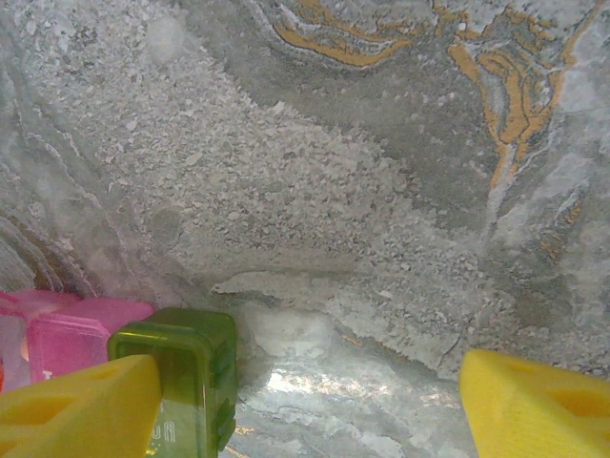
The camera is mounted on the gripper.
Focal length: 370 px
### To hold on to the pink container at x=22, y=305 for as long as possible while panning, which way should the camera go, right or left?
left

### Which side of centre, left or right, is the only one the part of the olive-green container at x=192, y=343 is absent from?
right

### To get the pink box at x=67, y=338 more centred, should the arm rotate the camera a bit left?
yes

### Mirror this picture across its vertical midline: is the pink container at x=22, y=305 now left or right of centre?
right

